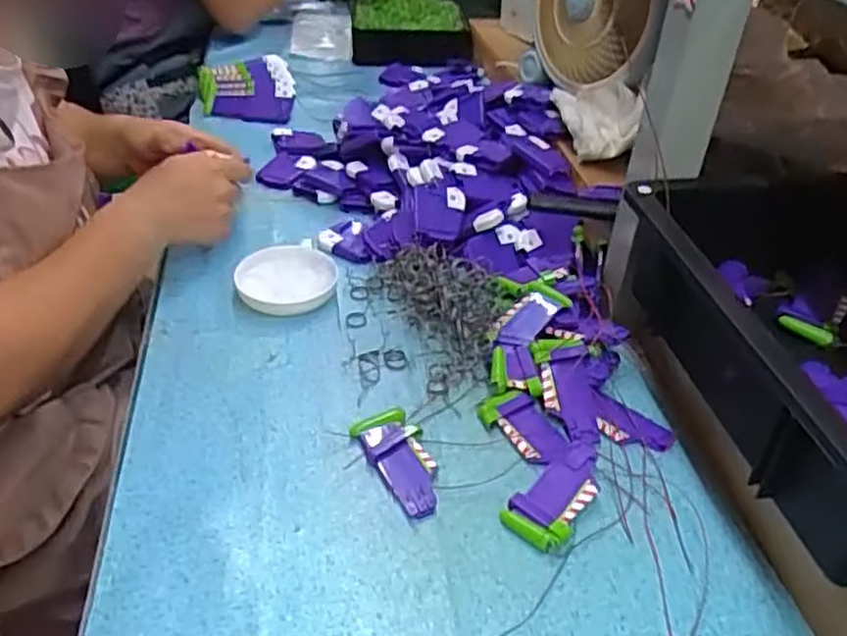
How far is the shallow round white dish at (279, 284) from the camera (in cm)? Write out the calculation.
Edge pixels: (233, 279), (338, 279)
Physical size ≈ 9.7 cm
Apparent size = 338 − 233 = 105 px
Focal length ≈ 740 px
Distance from the camera = focal length × physical size ÷ apparent size = 740 × 9.7 ÷ 105 = 68.4 cm
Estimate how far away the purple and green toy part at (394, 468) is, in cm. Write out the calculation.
Edge pixels: (371, 416), (435, 511)
Physical size ≈ 8.1 cm
Apparent size = √((435 − 371)² + (511 − 416)²) = 115 px
Distance from the camera = focal length × physical size ÷ apparent size = 740 × 8.1 ÷ 115 = 52.1 cm
